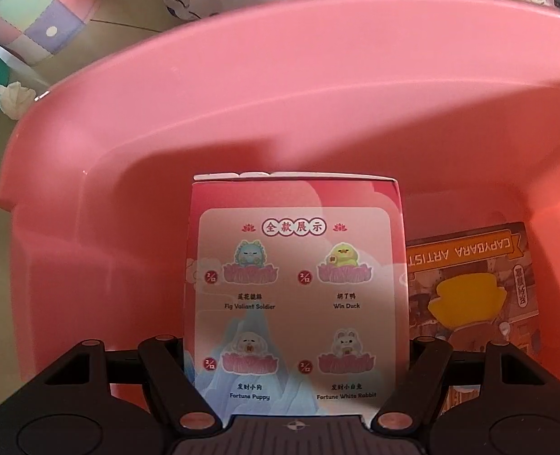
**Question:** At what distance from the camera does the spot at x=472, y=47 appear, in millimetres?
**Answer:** 87 mm

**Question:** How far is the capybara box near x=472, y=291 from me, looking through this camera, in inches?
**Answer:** 5.4 in

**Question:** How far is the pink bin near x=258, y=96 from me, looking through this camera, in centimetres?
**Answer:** 11.0 cm

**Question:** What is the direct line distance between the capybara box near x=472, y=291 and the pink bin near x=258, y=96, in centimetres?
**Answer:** 12.5 cm

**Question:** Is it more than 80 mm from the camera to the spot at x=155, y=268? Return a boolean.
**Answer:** True

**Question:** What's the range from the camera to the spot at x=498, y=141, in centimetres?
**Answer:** 13.8 cm

